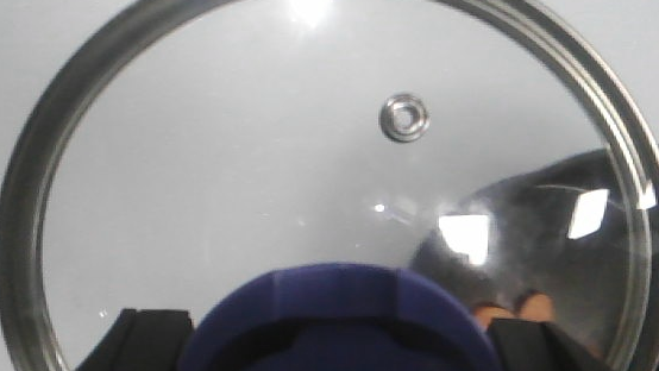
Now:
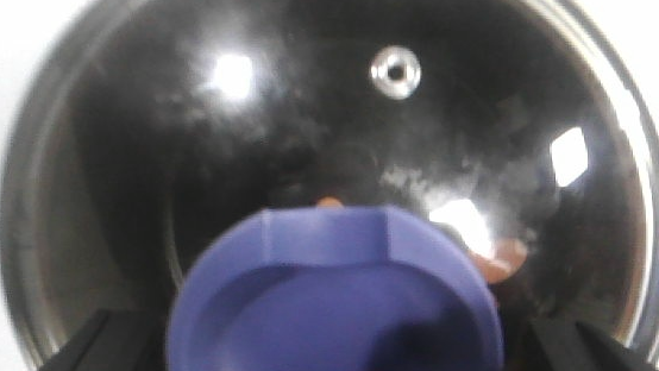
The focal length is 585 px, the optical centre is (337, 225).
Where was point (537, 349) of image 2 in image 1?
on the gripper
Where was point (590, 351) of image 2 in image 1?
on the gripper
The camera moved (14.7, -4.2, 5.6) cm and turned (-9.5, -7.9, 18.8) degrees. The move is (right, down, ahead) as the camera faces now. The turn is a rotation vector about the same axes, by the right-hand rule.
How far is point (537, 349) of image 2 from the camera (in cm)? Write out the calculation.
In image 1: it moves with the camera, so can't triangulate
Depth by eye ≈ 10.0 cm
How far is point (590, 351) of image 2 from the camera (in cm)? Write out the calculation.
In image 1: it moves with the camera, so can't triangulate
Depth by eye ≈ 9.8 cm
